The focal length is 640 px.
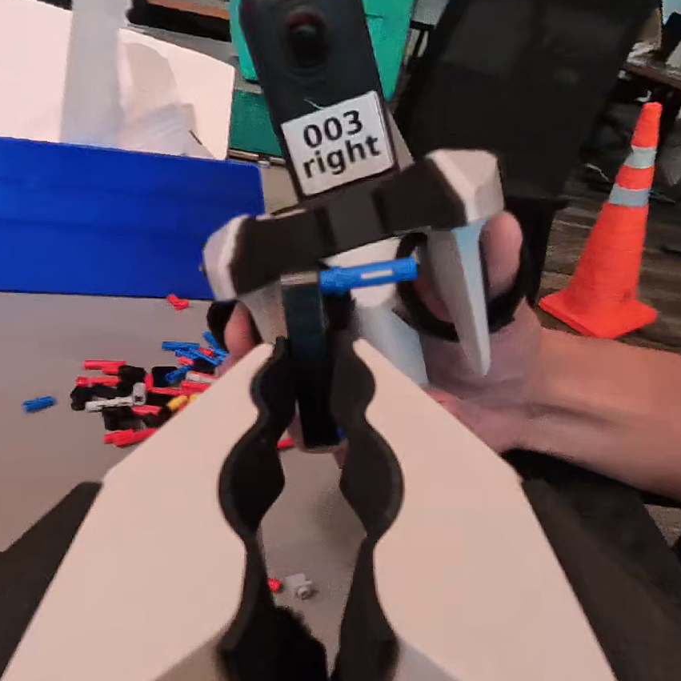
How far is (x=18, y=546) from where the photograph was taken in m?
0.080

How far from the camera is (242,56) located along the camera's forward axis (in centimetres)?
124.1

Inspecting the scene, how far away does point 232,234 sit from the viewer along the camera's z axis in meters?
0.149

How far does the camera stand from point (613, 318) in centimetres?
229.0

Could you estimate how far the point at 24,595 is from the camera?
0.238 ft

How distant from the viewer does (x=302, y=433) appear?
140 mm

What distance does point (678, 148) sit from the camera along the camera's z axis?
408.3 centimetres

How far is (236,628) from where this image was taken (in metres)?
0.068

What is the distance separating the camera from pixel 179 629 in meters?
0.069
